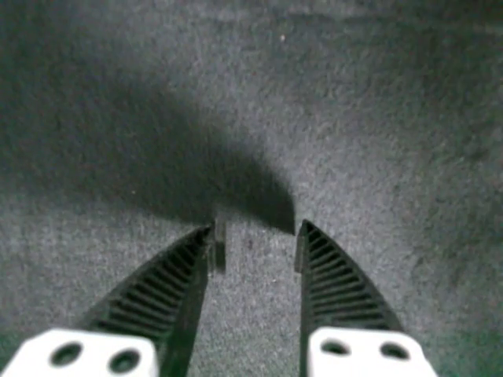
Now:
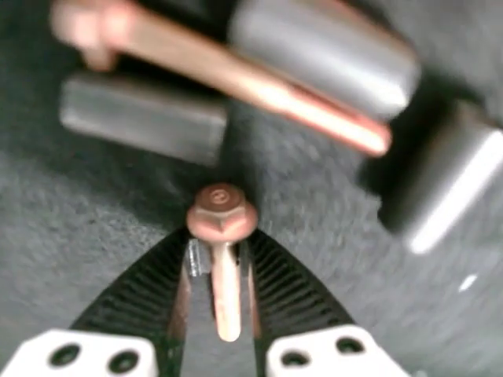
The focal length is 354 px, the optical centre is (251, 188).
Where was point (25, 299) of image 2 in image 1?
[321, 183]
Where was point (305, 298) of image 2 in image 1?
on the gripper
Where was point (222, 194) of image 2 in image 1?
moved
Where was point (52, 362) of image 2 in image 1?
on the gripper
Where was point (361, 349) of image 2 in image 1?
on the gripper
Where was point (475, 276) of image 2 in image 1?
out of view
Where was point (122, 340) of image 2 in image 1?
on the gripper
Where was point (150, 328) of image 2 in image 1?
on the gripper
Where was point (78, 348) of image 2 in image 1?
on the gripper
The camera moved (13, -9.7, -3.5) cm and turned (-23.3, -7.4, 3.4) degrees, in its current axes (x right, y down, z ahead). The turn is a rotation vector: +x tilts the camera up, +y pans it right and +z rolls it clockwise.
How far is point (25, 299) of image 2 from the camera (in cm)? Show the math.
In image 1: (321, 183)
Lens distortion: small
Without the rotation = (321, 183) rotated by (23.3, 7.4, -3.4) degrees = (375, 20)
Disparity in x = 375 − 25 = 350 px
Pixels from centre = 375 − 251 = 124 px
Depth = (focal length × move right − pixels from centre × move ahead) / disparity = (354 × 13 − 124 × (-3.5)) / 350 = (4602 − (-434)) / 350 = 5036 / 350 = 14.4 cm
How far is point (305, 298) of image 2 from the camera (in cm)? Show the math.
In image 1: it moves with the camera, so can't triangulate
Estimated depth ≈ 9.0 cm
